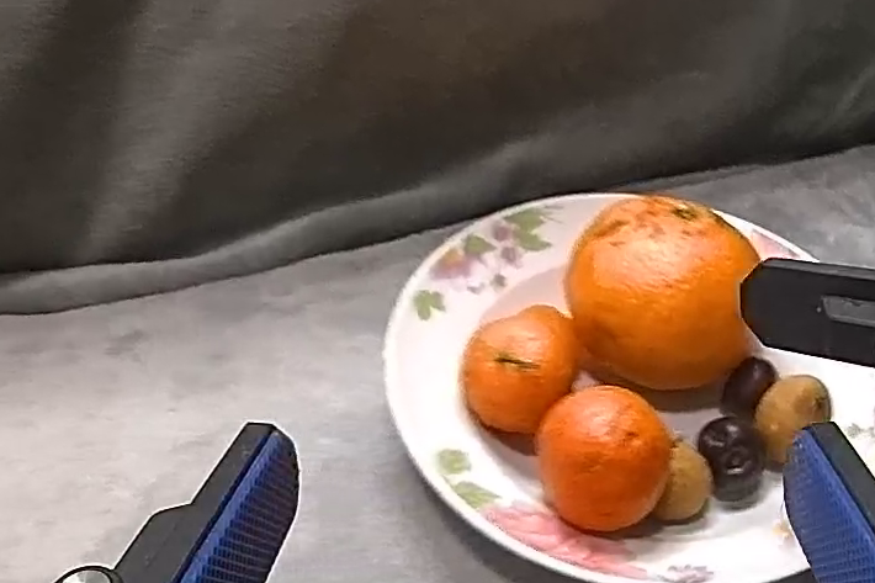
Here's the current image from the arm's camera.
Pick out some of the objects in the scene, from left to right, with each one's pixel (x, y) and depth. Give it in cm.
1. orange fruit: [514, 369], 22.7 cm
2. orange fruit: [603, 451], 19.4 cm
3. orange fruit: [653, 284], 24.2 cm
4. small brown fruit: [688, 491], 21.6 cm
5. dark purple fruit: [732, 448], 22.7 cm
6. small brown fruit: [794, 403], 23.2 cm

